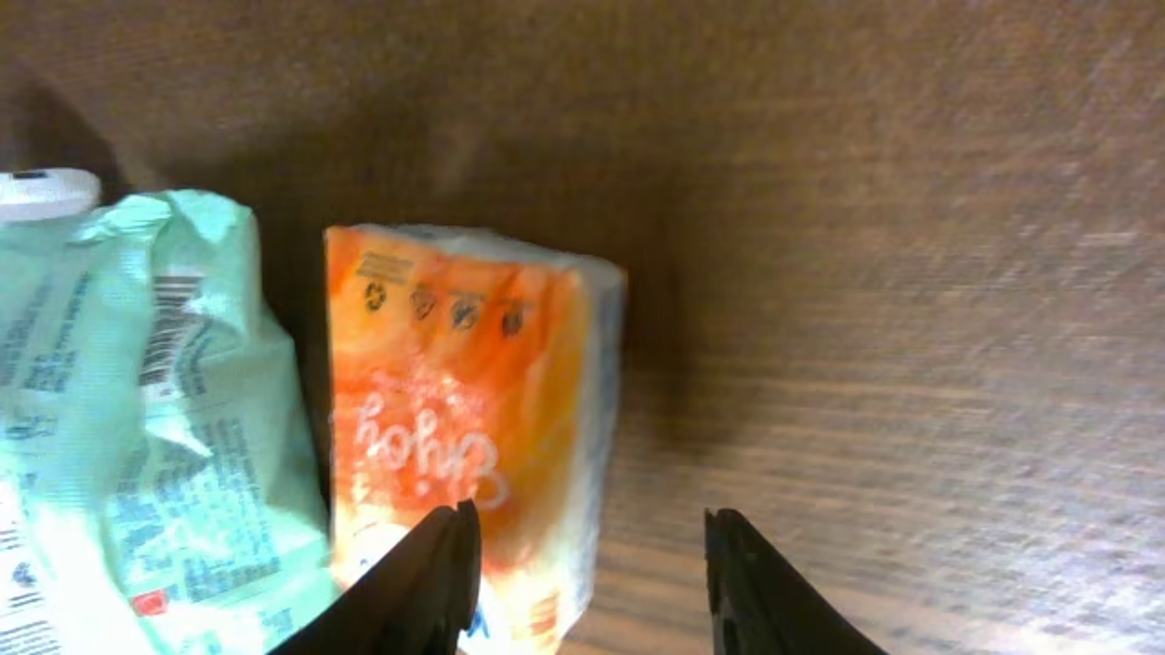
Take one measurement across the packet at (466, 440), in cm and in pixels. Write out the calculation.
Physical size ≈ 5.1 cm
Opposite edges: (334, 438), (609, 444)
Size in pixels = √((609 − 334)² + (444 − 438)²) = 275 px
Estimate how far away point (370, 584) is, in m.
0.068
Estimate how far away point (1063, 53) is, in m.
0.083
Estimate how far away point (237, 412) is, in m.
0.118
